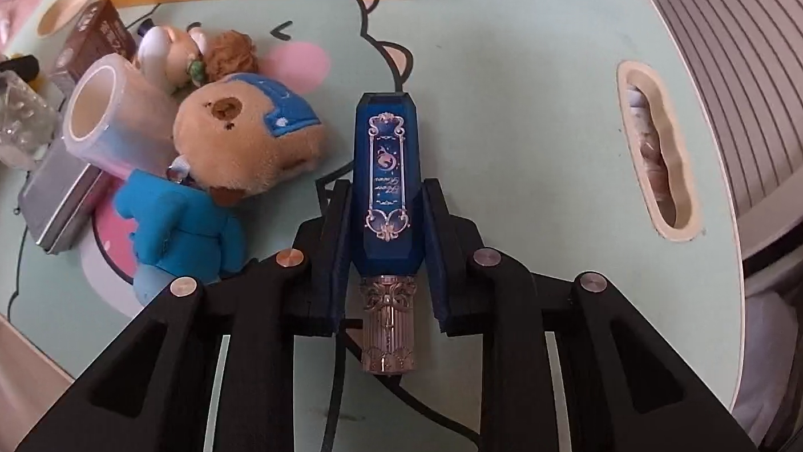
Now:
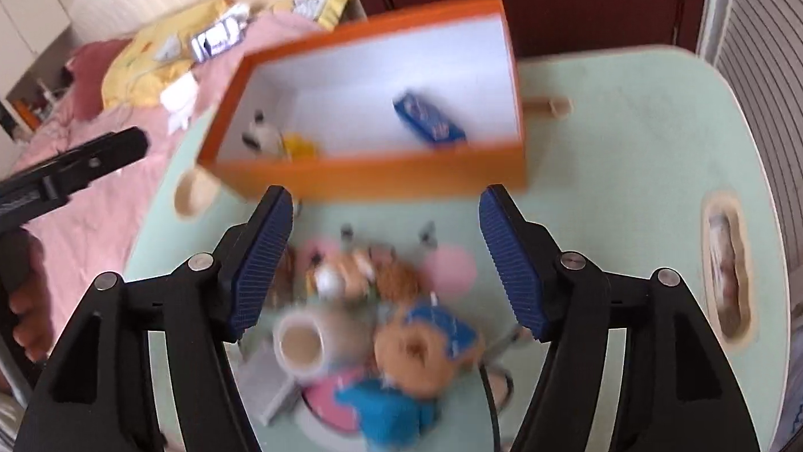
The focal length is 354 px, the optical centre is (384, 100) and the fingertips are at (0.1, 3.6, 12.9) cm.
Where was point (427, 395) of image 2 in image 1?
[228, 188]
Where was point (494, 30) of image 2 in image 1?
out of view
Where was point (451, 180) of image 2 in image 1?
out of view
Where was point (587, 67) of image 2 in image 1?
out of view
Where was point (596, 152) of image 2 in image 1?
out of view
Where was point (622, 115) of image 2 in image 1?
out of view
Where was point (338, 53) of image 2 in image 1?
out of view
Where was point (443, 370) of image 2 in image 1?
[257, 146]
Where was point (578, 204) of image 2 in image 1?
[467, 22]
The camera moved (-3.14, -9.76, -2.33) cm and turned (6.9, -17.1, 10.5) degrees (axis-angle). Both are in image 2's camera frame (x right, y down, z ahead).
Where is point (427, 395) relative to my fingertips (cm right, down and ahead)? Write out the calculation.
Same point in image 1: (228, 188)
Lens distortion: too large to triangulate
Depth ≈ 12.8 cm
Right of the camera ≈ 2.1 cm
Down from the camera ≈ 14.5 cm
Offset = (right, down, depth) - fingertips = (2.1, 14.5, 12.8) - (0.1, 3.6, 12.9) = (2.0, 10.9, -0.1) cm
Would closing now pinch that exact spot? no
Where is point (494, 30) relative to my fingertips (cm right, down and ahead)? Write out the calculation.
Same point in image 1: out of view, so can't triangulate
Depth ≈ 26.1 cm
Right of the camera ≈ 8.5 cm
Down from the camera ≈ -5.5 cm
Offset = (right, down, depth) - fingertips = (8.5, -5.5, 26.1) - (0.1, 3.6, 12.9) = (8.4, -9.1, 13.2) cm
Would closing now pinch that exact spot? no
